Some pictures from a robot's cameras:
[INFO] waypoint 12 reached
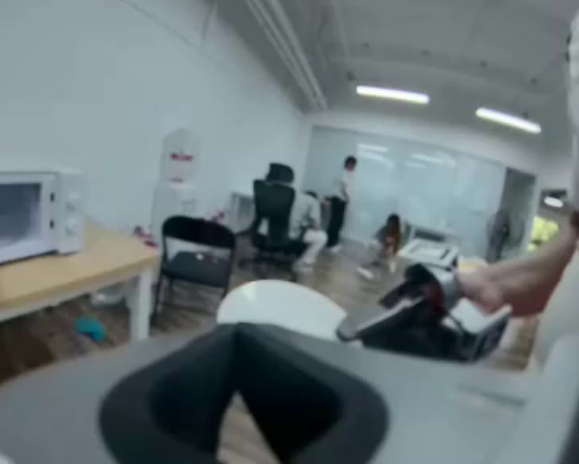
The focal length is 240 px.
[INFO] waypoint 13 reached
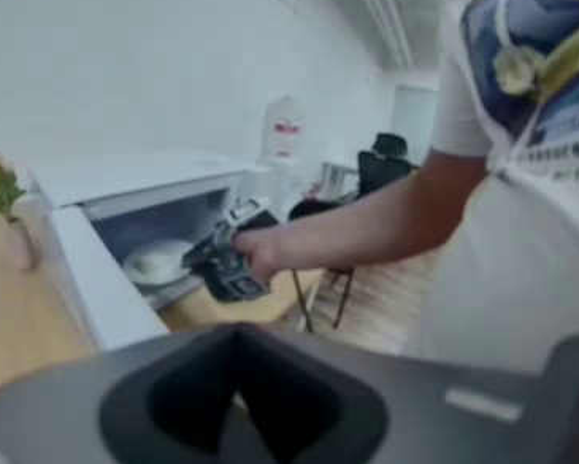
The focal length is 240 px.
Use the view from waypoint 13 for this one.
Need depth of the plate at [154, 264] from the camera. 0.40 m.
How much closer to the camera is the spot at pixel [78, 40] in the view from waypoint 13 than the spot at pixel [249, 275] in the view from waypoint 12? 1.83 m.
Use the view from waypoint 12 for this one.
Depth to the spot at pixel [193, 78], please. 1.74 m.
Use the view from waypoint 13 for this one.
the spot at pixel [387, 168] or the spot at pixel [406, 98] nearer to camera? The spot at pixel [387, 168].
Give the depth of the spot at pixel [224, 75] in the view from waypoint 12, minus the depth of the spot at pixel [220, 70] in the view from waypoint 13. 0.92 m.
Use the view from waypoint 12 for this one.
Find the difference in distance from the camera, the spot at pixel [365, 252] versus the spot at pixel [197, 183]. 2.43 m.
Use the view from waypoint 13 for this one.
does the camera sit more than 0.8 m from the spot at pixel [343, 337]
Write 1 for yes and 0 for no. 1
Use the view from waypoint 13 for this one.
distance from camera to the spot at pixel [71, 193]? 0.21 m.
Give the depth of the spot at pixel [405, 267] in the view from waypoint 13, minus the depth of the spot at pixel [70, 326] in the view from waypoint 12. 1.38 m.
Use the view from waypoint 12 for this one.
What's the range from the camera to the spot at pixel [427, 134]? 4.25 m.
